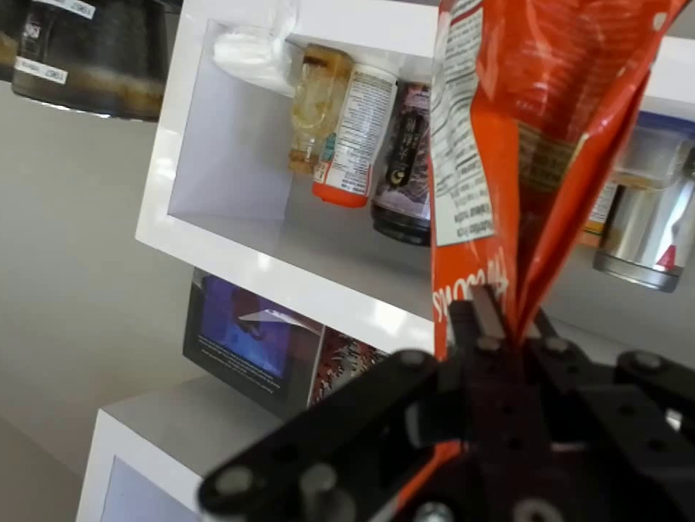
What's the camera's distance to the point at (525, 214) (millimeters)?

The camera is 150mm from the point at (525, 214).

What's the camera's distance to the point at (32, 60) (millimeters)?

The camera is 529mm from the point at (32, 60).

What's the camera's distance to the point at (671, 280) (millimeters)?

The camera is 465mm from the point at (671, 280).

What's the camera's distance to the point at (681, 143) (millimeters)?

The camera is 378mm from the point at (681, 143).

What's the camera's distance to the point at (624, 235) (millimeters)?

The camera is 470mm from the point at (624, 235).

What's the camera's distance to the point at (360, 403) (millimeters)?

The camera is 106mm from the point at (360, 403).

